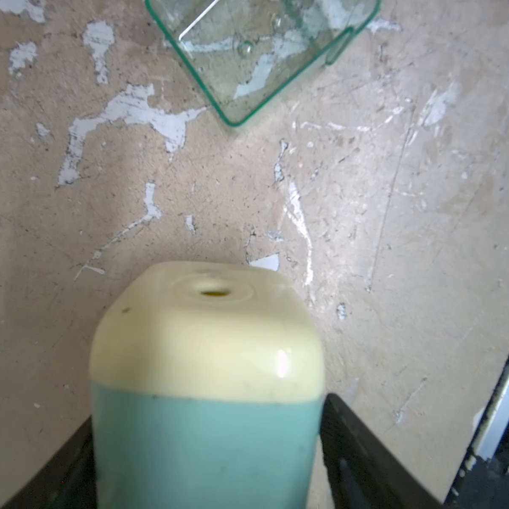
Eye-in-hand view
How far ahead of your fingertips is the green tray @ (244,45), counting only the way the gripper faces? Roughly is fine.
8 cm
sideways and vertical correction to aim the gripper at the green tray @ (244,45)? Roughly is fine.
right: 1 cm / up: 11 cm
